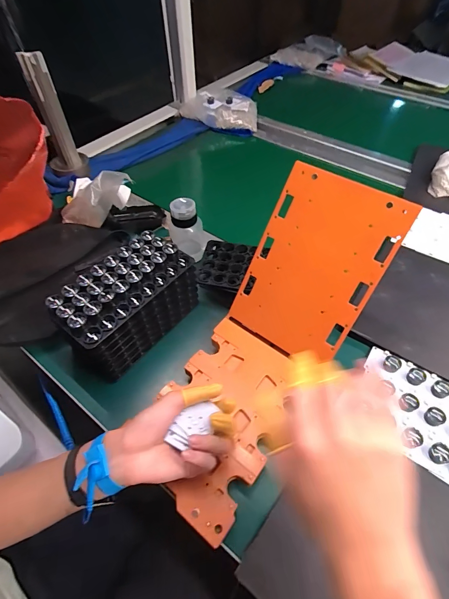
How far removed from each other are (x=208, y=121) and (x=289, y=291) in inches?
27.96

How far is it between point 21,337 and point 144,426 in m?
0.294

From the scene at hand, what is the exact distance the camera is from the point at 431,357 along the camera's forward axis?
0.498 meters

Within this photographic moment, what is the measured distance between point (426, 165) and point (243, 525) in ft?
2.788

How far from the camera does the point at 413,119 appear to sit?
43.82 inches

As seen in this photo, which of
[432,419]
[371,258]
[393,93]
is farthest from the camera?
[393,93]

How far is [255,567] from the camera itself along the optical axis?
346mm

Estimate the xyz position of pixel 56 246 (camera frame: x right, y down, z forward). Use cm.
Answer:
(-31.1, -9.9, 59.9)

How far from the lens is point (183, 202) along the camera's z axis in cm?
54.8

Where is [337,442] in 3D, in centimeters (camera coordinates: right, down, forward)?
(7.4, 9.3, 21.1)

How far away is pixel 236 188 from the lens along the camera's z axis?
3.068ft

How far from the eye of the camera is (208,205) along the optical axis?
0.970 meters

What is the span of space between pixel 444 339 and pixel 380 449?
1.300ft

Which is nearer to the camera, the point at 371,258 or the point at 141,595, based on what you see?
the point at 371,258

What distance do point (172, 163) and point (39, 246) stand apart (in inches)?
16.88

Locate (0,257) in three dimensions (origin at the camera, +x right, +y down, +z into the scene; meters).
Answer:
(-0.397, -0.075, 0.573)

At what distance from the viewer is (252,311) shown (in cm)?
47.3

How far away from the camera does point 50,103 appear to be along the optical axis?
0.677m

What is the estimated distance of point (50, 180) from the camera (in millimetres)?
758

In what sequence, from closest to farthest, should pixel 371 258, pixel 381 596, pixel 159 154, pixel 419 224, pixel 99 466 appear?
1. pixel 381 596
2. pixel 99 466
3. pixel 371 258
4. pixel 419 224
5. pixel 159 154

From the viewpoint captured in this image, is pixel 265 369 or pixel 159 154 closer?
pixel 265 369

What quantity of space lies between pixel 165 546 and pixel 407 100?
1.420 m

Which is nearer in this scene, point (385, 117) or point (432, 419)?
point (432, 419)
